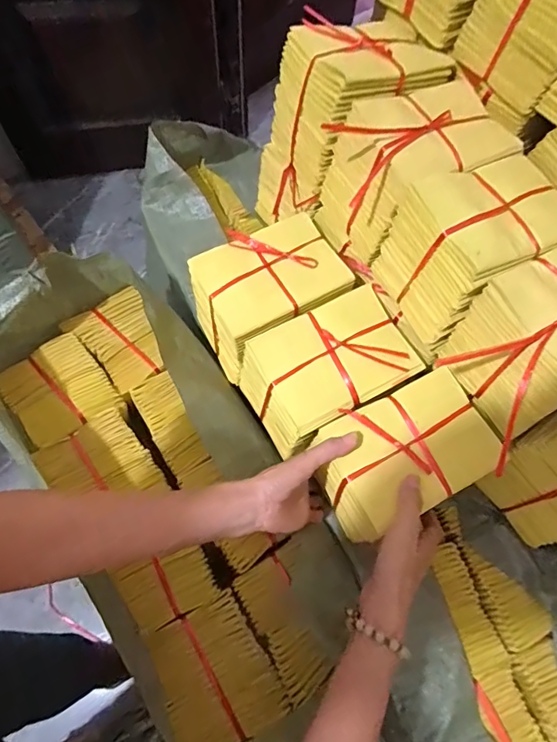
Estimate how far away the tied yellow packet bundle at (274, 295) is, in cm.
60.3
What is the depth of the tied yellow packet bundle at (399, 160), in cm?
55.5
